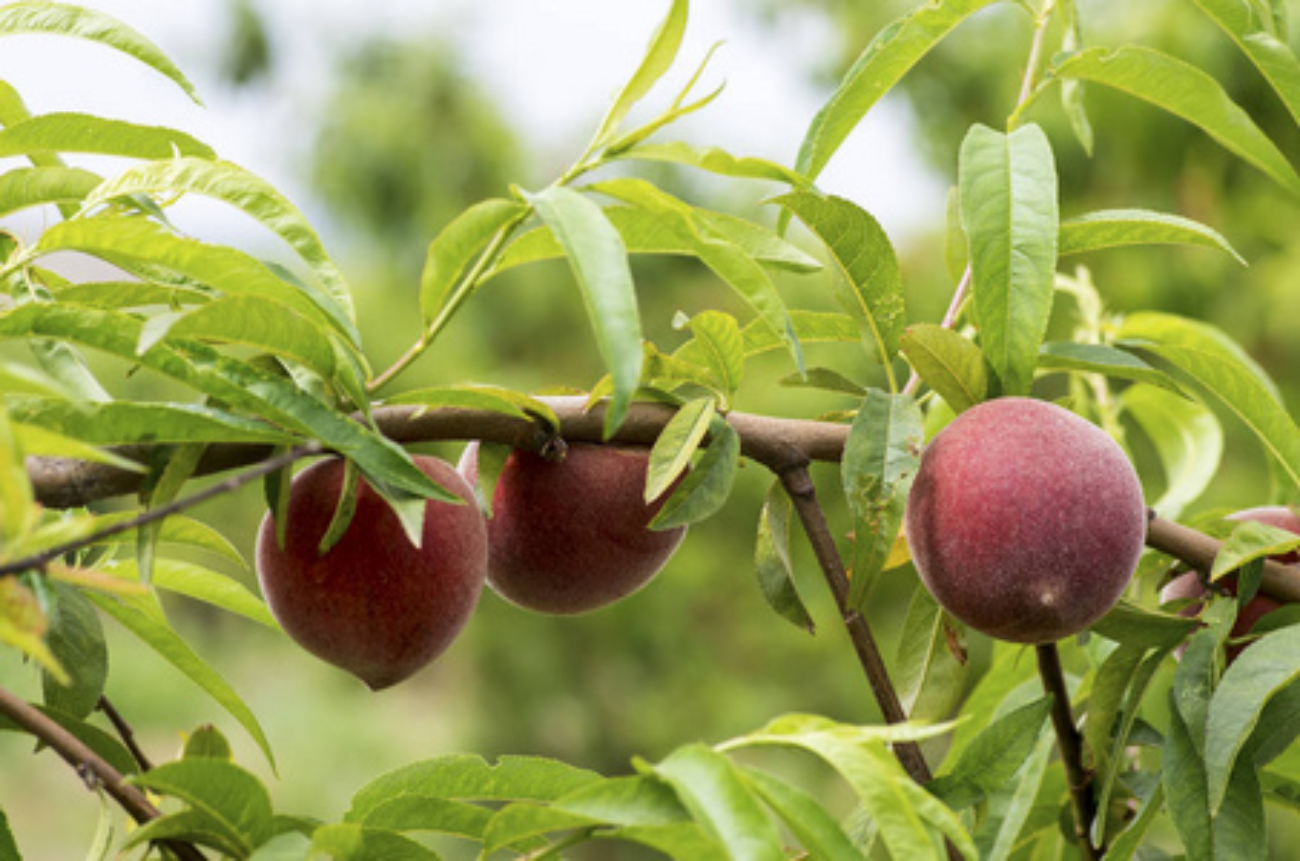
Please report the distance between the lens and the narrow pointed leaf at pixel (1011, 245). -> Estimated at 65.8 centimeters.
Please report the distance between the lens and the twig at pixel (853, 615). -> Estimated at 67.1 centimeters.
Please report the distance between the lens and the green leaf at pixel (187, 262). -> Estimated at 59.9 centimeters.
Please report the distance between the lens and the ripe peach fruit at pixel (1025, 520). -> Estimated at 64.6 centimeters.
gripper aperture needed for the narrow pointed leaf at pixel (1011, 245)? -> I'd say 2.4 centimeters.
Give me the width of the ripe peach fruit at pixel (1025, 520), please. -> I'd estimate 6.8 centimeters.
